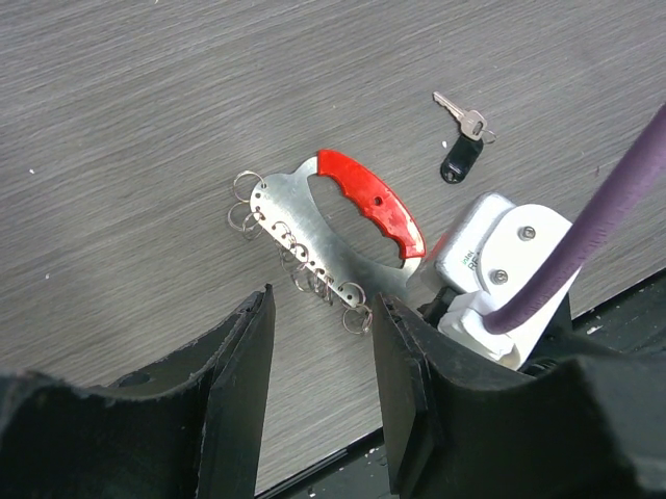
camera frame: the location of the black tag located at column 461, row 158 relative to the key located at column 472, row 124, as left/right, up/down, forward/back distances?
left by 1.0 cm; down by 2.9 cm; back by 0.1 cm
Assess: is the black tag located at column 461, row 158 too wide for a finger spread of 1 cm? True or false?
true
